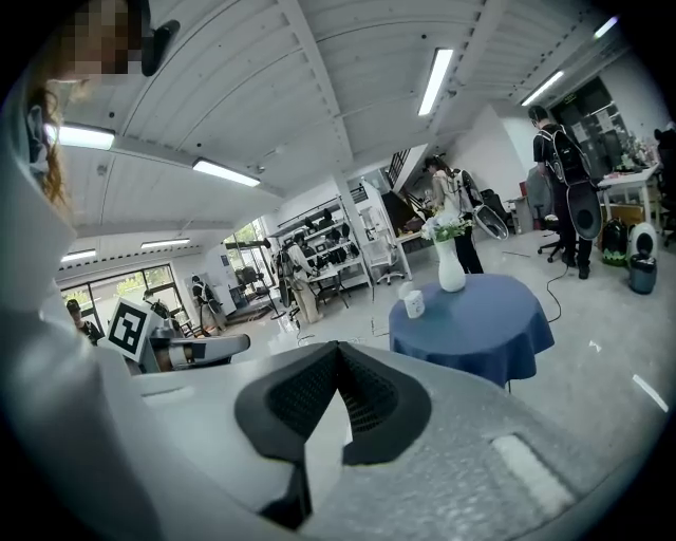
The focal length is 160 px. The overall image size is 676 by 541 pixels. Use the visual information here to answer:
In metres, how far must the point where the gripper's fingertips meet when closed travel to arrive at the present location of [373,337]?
1.583

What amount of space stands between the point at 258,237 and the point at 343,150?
357.1cm

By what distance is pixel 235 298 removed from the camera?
4.609 metres

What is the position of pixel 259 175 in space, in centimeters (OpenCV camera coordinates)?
(-151.2, -170.3, 265.3)

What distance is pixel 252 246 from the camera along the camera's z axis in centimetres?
456.4

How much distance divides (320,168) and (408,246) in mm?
2858

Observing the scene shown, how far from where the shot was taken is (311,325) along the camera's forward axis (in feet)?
7.513

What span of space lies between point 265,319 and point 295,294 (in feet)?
5.529

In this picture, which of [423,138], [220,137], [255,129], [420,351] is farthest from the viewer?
[423,138]

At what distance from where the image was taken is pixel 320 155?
2778 mm

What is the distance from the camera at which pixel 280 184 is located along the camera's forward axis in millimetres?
3288

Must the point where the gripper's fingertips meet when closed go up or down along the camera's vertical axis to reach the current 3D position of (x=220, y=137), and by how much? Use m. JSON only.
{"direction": "up", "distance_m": 1.628}

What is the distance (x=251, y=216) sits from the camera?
387.2cm

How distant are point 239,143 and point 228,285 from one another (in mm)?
4418

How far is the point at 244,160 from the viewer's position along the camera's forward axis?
2.021m

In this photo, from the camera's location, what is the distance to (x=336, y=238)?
308.0 centimetres

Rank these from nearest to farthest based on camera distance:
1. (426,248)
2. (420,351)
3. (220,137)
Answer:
(420,351) → (220,137) → (426,248)

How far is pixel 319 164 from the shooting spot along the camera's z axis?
3.086 meters

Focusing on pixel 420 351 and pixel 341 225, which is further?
pixel 341 225

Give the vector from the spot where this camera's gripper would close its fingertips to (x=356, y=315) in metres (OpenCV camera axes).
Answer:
(0.262, 0.649, 2.013)

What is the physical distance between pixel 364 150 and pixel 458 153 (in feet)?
8.959

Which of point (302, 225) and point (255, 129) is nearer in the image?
point (255, 129)

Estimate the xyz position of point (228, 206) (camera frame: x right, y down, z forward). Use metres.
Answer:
(-2.523, -1.336, 3.140)

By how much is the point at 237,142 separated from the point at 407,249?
13.445 ft

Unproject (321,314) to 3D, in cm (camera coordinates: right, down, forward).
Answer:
(-26.3, 80.8, 249.5)

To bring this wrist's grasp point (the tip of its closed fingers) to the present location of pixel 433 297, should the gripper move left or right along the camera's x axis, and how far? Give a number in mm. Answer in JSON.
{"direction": "right", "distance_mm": 372}

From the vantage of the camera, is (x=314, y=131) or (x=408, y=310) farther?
(x=314, y=131)
